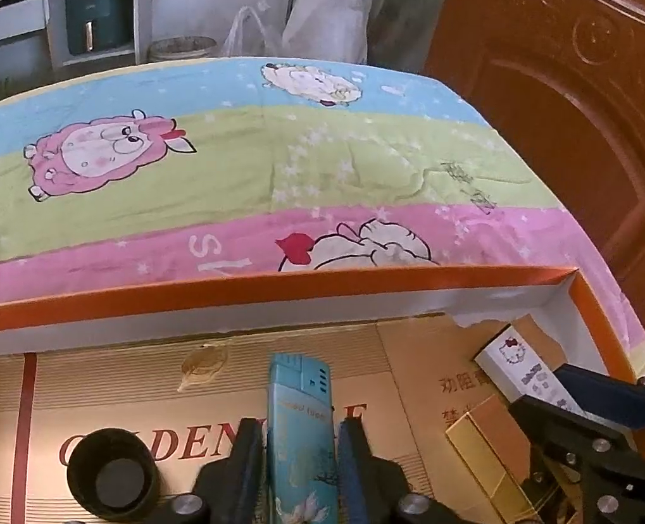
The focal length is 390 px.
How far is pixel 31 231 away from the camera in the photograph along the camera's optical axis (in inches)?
6.72

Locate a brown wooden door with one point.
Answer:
(625,109)

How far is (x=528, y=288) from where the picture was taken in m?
0.17

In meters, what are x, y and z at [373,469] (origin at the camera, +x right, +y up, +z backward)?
(0.013, -0.051, -0.086)

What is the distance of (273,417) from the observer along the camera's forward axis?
11.6 centimetres

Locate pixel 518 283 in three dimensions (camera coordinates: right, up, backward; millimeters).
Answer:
(93, -7, -169)

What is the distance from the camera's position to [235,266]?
17.4cm

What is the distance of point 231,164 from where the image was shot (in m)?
0.23

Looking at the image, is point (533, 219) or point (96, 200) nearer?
point (96, 200)

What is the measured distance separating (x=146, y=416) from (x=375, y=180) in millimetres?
188

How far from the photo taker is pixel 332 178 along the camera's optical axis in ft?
0.77

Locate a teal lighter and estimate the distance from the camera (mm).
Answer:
(302, 470), 104 mm

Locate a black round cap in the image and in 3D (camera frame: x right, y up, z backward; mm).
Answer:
[113,476], at (-66, -65, -95)

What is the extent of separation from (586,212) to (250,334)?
569 mm

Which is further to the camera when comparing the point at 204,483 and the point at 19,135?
the point at 19,135

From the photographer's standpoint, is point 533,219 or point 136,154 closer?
point 136,154

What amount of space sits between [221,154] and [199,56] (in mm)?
1367

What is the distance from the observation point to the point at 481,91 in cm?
68.5

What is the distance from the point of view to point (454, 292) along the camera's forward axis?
0.533ft

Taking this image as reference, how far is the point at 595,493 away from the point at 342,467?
0.08m
